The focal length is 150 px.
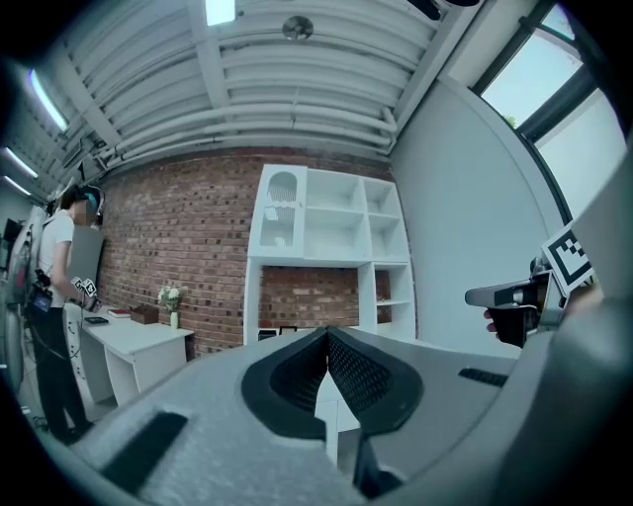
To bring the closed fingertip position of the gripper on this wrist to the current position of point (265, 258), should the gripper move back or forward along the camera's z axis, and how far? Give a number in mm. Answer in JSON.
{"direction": "forward", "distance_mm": 667}

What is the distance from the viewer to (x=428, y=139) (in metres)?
0.969

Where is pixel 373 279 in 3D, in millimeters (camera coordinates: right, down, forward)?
(306, 154, 823)

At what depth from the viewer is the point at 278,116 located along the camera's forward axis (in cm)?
110.7

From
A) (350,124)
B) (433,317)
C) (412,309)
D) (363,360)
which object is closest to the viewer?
(363,360)

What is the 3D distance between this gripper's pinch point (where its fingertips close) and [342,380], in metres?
0.044

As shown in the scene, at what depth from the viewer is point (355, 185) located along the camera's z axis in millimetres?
1079

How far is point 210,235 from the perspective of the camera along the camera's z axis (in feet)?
3.356

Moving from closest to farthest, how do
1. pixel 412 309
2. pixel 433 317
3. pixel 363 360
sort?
pixel 363 360
pixel 412 309
pixel 433 317

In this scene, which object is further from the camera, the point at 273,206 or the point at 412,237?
the point at 412,237

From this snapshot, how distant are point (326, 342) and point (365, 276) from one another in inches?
34.52

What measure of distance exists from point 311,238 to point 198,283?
913mm

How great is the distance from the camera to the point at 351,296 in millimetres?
1073

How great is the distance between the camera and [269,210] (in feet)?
2.685

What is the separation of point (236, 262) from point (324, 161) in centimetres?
125.4

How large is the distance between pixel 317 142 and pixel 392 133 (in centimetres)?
77.5

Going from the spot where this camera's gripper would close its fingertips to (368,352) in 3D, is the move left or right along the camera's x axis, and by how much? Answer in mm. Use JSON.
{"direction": "right", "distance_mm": 18}

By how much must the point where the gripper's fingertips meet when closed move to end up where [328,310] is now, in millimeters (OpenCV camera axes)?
(55, 364, 913)

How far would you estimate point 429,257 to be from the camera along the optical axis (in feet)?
3.573

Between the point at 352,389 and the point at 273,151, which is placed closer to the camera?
the point at 352,389

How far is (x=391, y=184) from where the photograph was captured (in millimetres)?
1051

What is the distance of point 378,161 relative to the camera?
5.026 feet

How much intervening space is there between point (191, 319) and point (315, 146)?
1939mm

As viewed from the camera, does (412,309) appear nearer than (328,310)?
Yes

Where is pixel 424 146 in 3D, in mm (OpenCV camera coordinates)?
(956, -967, 1029)

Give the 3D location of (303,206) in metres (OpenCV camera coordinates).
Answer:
(-0.098, -0.272, 0.849)

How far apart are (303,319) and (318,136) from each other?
1647 mm
